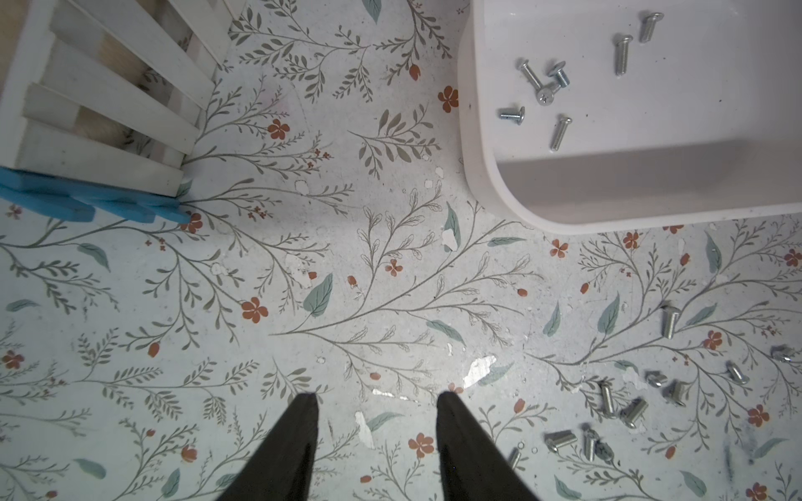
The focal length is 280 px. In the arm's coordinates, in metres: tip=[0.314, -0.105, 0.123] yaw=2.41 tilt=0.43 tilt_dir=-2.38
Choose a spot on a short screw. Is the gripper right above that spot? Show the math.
Short screw: pixel (622, 47)
Where the gripper would land: (379, 312)
Offset right in the picture ≈ 0.175 m
Offset up in the picture ≈ 0.181 m
Picture right, in the arm's axes = (cos(yaw), sin(yaw)) = (cos(2.41), sin(2.41)) = (-0.744, 0.668)
Picture up, in the arm's axes = (-sin(yaw), cos(yaw)) = (-0.668, -0.744)
Move = offset right · picture right + offset up · picture up = 0.175 · (-0.744, 0.668) + 0.181 · (-0.668, -0.744) = (-0.251, -0.018) m
Target = tip + move = (0.314, -0.105) + (-0.251, -0.018) = (0.063, -0.123) m
Length of the move = √((-0.251)² + (-0.018)²) = 0.252 m
Lined up (within 0.02 m)? 0.252 ≥ 0.02, so no
